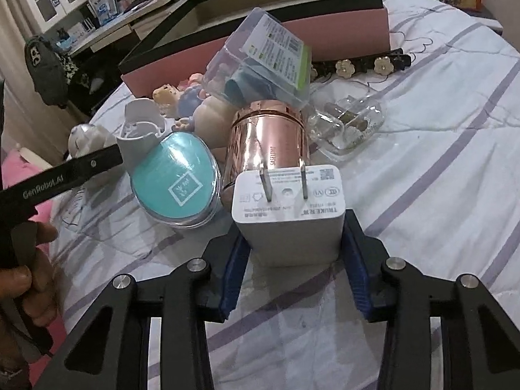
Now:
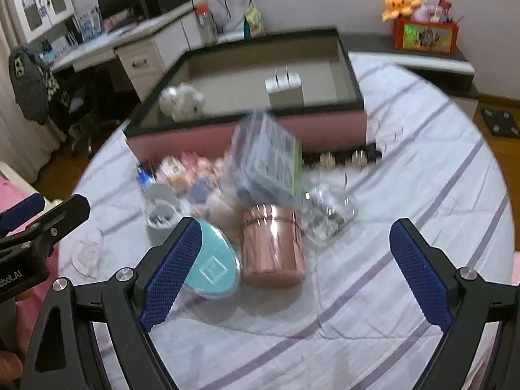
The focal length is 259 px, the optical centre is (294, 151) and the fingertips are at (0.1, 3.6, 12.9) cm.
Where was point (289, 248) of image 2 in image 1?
[285, 148]
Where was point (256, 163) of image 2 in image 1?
[248, 48]
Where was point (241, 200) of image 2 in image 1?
[230, 100]
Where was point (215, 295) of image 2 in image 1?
[183, 221]
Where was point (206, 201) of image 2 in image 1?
[193, 113]
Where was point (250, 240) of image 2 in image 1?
[235, 145]
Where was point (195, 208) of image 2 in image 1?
[179, 122]
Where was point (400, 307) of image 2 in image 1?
[455, 245]
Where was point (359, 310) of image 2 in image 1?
[394, 252]
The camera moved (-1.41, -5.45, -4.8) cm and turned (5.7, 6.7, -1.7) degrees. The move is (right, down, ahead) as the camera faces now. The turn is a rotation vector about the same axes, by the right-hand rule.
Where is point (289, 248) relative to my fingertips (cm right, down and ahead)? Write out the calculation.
In image 1: (285, 148)
Lens distortion: small
Corrected for the turn = (285, 148) rotated by (-5.7, -6.7, 1.7) degrees = (254, 173)
Disparity in y = 173 - 248 = -75 px
Pixels from centre = 173 - 151 = 22 px
Depth = (focal length · move down - pixels from centre · move ahead) / disparity = (259 · (-5.45) - 22 · (-4.8)) / (-75) = (-1411.55 - (-105.6)) / (-75) = -1305.95 / (-75) = 17.4 cm
Right of the camera ≈ -0.3 cm
Down from the camera ≈ 6.8 cm
From the fingertips = (right, down, depth) - fingertips = (-0.3, 6.8, 17.4) - (0.1, 3.6, 12.9) = (-0.4, 3.2, 4.5) cm
Between the fingers? no
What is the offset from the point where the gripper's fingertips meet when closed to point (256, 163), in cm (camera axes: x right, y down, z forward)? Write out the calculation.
In image 1: (248, 48)
Lens distortion: small
Corrected for the turn = (248, 48) rotated by (-5.7, -6.7, 1.7) degrees = (221, 73)
Disparity in y = 73 - 163 = -90 px
Pixels from centre = 73 - 151 = -78 px
Depth = (focal length · move down - pixels from centre · move ahead) / disparity = (259 · (-5.45) - (-78) · (-4.8)) / (-90) = (-1411.55 - 374.4) / (-90) = -1785.95 / (-90) = 19.8 cm
Right of the camera = (x - centre x) · depth / focal length = (256 - 294) · 19.8 / 259 = -2.9 cm
Down from the camera = (y - centre y) · depth / focal length = (163 - 151) · 19.8 / 259 = 0.9 cm
From the fingertips = (right, down, depth) - fingertips = (-2.9, 0.9, 19.8) - (0.1, 3.6, 12.9) = (-3.0, -2.7, 6.9) cm
Between the fingers? no
